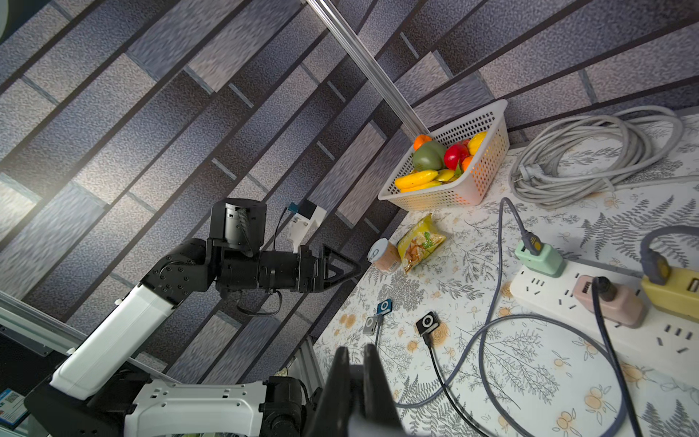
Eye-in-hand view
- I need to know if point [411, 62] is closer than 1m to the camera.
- Yes.
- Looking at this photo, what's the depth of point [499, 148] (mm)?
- 586mm.
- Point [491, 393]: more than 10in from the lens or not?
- Yes.
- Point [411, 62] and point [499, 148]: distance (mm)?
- 331mm.
